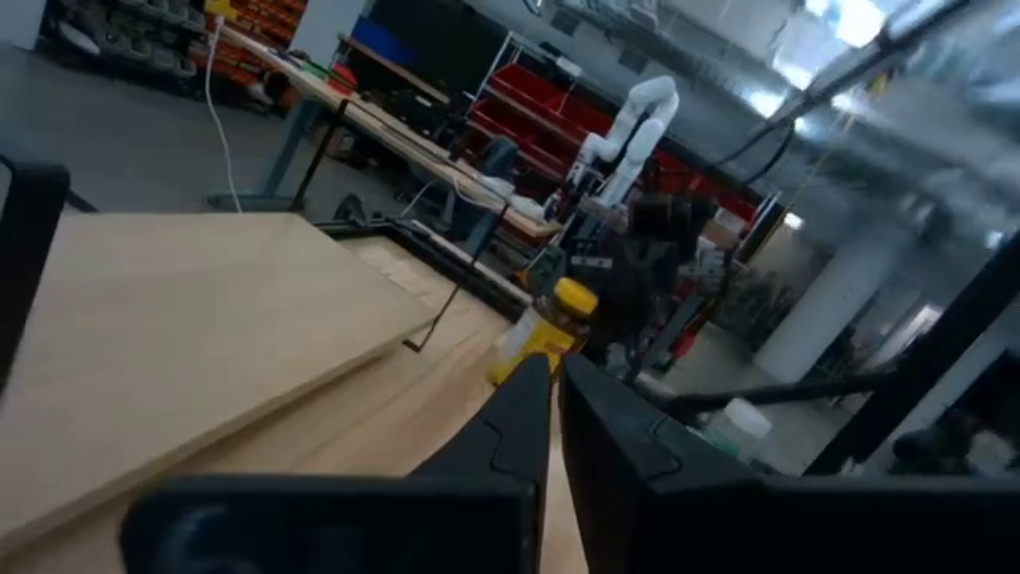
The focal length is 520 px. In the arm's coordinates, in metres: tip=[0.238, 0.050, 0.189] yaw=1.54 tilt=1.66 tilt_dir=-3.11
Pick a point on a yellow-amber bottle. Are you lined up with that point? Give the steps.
Yellow-amber bottle: at (552, 319)
Where the gripper would land, going straight down: below the picture
Error right in the picture ≈ 0.086 m
Error up in the picture ≈ 0.420 m
Picture right, in the arm's axes = (cos(yaw), sin(yaw)) = (cos(1.54), sin(1.54)) = (0.031, 1.000)
Picture up, in the arm's axes = (-sin(yaw), cos(yaw)) = (-1.000, 0.031)
Move = error right × picture right + error up × picture up = 0.086 × (0.031, 1.000) + 0.420 × (-1.000, 0.031) = (-0.417, 0.099) m
New position = tip + move = (0.238, 0.050) + (-0.417, 0.099) = (-0.179, 0.149) m
Length of the move = √((-0.417)² + 0.099²) = 0.429 m
Lined up (within 0.02 m)? 0.429 ≥ 0.02, so no
